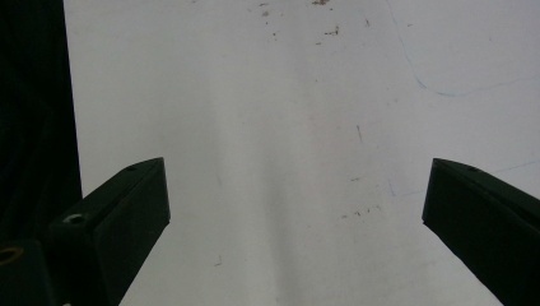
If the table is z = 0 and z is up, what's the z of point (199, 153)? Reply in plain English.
Its height is 0.0 centimetres.

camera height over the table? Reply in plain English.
The camera is at 22.9 centimetres.

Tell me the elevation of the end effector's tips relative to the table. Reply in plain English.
I'd estimate 11.7 centimetres.

